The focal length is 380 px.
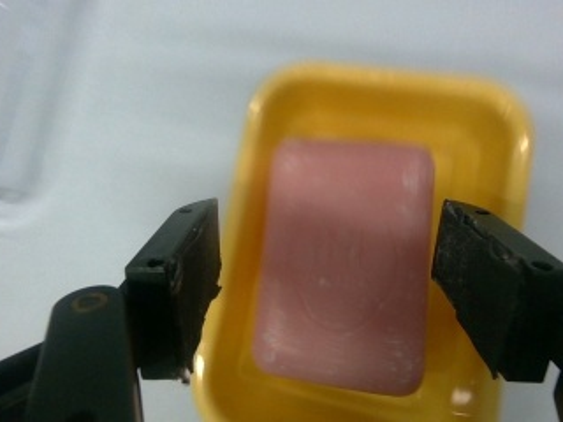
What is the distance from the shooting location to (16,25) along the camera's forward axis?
0.679 ft

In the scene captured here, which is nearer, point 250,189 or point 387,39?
point 250,189

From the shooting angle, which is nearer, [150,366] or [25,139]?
[150,366]

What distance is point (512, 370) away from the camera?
2.73 inches

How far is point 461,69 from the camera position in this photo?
15.9cm

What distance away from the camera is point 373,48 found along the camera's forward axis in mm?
167

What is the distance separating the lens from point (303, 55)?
173 mm

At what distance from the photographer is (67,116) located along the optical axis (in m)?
0.193

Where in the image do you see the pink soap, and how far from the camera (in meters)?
[345, 264], 0.116 meters

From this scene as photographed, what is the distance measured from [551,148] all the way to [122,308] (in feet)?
0.532

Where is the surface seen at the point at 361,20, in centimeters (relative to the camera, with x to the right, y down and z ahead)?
(3.6, -8.6, 17.1)

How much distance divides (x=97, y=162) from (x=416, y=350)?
0.530ft

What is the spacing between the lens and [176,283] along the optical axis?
7.2 cm

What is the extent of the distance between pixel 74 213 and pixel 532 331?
0.187m

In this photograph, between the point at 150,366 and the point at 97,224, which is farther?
the point at 97,224

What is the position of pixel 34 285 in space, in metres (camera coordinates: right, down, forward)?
(-0.117, 0.036, 0.183)

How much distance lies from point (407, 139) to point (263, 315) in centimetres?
8.5

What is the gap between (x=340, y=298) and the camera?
0.115 m
